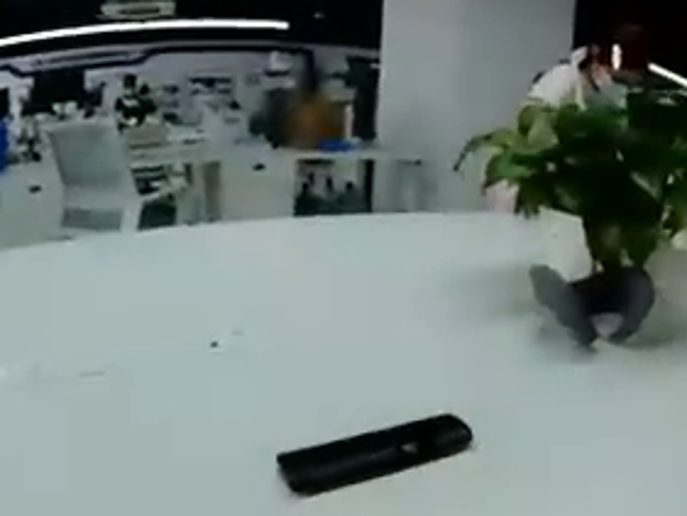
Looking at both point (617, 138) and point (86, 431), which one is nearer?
point (86, 431)

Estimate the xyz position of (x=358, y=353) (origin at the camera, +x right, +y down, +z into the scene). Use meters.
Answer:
(0.015, 0.096, 0.516)

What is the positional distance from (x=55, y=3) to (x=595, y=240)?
4.99 m

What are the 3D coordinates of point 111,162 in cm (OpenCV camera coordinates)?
(-87.3, -38.2, 180.5)

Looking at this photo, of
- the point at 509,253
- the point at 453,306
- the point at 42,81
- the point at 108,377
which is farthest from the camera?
the point at 42,81

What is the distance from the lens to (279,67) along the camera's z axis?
4.81 meters

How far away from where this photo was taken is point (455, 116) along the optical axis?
2.88 m

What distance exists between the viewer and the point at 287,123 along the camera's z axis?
313.9cm

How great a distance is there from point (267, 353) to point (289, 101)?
292.0cm

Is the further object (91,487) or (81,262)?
(81,262)

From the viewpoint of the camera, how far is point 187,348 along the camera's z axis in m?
0.51

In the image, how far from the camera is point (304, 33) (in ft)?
15.83

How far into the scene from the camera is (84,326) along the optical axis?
549mm

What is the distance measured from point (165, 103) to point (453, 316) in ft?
14.64

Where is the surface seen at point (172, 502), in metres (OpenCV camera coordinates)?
(-0.113, 0.157, 0.297)

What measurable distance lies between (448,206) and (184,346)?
8.674ft

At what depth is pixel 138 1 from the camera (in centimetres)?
414.9

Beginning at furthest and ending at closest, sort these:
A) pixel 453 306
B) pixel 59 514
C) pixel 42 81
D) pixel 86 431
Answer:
pixel 42 81 > pixel 453 306 > pixel 86 431 > pixel 59 514

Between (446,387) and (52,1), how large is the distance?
5049 mm

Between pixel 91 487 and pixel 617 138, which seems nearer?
pixel 91 487

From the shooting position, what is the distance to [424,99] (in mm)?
3151

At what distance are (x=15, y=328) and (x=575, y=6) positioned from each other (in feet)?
12.11

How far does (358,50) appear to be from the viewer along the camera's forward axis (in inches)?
197.36
